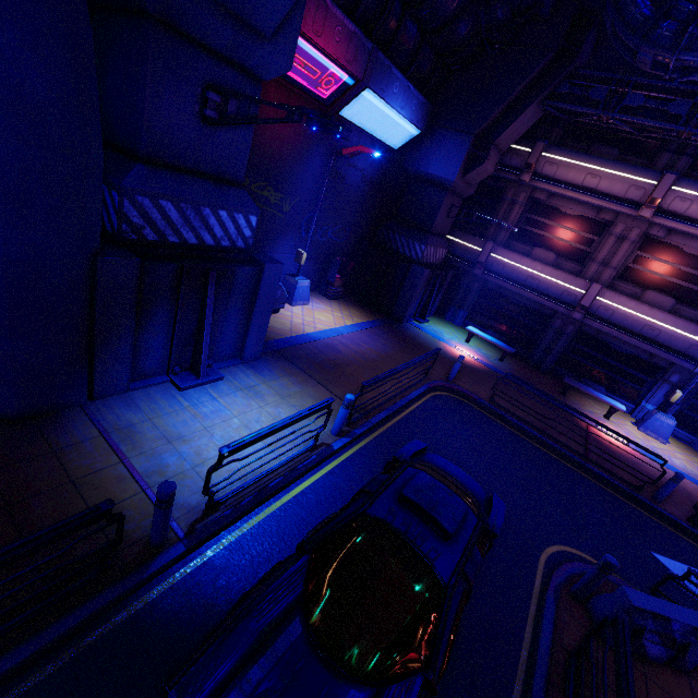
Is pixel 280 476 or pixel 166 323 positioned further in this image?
pixel 166 323

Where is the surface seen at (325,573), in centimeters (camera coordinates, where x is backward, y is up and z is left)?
(-391, -251, 26)

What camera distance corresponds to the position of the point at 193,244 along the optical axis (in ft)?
23.5

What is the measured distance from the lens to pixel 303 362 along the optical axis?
10.4 meters

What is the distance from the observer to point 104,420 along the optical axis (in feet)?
20.3

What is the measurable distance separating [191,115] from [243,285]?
3.30 m

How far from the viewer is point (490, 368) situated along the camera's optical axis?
15445mm

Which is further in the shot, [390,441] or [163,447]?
[390,441]

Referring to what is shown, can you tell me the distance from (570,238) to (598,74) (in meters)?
6.44

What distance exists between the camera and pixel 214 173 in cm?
700

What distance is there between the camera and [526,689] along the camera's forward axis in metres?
4.86

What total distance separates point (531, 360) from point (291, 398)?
14.4m

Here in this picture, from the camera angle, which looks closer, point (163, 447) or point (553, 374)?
point (163, 447)

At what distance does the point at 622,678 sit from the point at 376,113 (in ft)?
51.1

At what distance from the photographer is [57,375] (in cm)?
575

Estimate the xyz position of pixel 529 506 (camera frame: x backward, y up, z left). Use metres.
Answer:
(-8.38, -3.78, -4.33)

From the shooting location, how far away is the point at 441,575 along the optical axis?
4078mm

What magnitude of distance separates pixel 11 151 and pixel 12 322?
226cm

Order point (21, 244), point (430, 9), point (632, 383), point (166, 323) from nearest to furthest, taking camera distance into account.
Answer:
point (21, 244) < point (166, 323) < point (430, 9) < point (632, 383)

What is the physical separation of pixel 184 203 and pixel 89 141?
1.96 m

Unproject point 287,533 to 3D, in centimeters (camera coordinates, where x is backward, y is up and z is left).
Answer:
(-570, -302, 101)

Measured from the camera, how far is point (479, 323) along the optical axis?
64.9ft

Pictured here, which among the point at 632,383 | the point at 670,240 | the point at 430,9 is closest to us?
the point at 430,9
